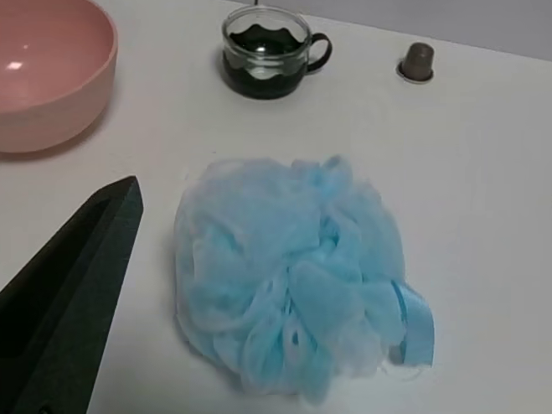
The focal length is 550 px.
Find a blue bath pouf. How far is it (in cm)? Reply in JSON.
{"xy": [291, 271], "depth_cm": 25.8}
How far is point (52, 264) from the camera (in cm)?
8.9
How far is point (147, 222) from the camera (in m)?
0.386
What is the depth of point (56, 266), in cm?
8.9
